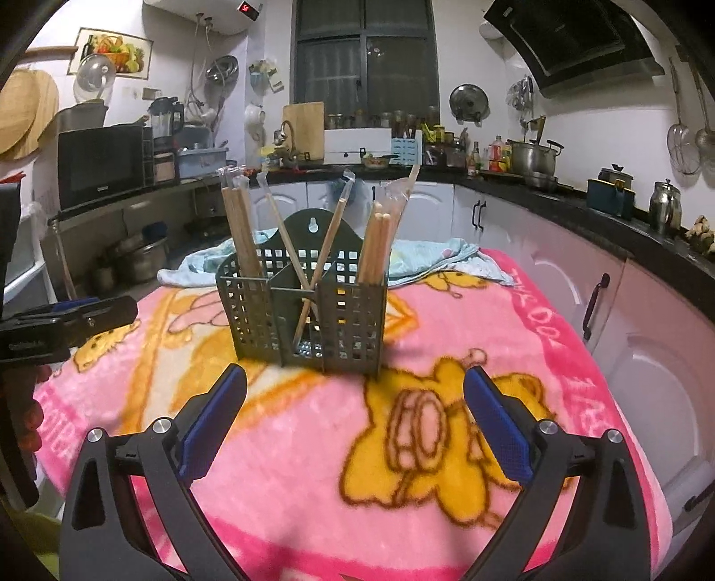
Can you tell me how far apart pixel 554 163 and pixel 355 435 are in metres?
1.270

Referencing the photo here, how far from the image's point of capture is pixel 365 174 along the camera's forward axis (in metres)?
1.383

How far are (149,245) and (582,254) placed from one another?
4.310 ft

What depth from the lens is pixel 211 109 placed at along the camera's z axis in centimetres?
122.7

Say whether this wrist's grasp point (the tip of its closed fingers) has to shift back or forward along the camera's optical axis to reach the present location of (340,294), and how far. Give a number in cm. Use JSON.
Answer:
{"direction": "forward", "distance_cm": 11.7}

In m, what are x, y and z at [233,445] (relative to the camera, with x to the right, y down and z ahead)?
(-0.107, 0.135, 0.198)

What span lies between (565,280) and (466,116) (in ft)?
5.671

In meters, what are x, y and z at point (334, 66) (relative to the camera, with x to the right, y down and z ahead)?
(-0.168, -1.851, 1.672)

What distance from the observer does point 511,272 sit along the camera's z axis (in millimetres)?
531

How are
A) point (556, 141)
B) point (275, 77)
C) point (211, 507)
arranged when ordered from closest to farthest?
point (211, 507) < point (556, 141) < point (275, 77)

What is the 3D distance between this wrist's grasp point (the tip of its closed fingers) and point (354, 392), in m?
0.149

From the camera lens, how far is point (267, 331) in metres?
0.283

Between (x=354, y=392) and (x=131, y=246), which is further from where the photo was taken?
(x=131, y=246)

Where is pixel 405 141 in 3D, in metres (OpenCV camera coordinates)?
(0.365, -1.085, 1.733)

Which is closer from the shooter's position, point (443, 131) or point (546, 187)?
point (546, 187)

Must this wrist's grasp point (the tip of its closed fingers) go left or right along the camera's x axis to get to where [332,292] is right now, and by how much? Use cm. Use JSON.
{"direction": "left", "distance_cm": 2.1}

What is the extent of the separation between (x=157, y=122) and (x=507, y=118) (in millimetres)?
2184

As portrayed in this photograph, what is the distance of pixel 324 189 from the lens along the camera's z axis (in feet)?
4.724

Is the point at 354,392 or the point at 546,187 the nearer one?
the point at 354,392

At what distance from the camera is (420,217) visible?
1452 millimetres

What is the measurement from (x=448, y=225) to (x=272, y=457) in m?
1.479

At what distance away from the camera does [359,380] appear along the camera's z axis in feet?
0.914

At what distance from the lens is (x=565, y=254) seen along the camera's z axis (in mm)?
445

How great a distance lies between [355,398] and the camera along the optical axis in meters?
0.257

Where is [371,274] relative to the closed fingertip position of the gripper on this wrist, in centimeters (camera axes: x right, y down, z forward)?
(1.2, -5.2, 10.1)

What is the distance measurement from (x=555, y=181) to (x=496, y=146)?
829mm

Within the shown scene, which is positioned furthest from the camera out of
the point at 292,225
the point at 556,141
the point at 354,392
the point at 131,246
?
the point at 556,141
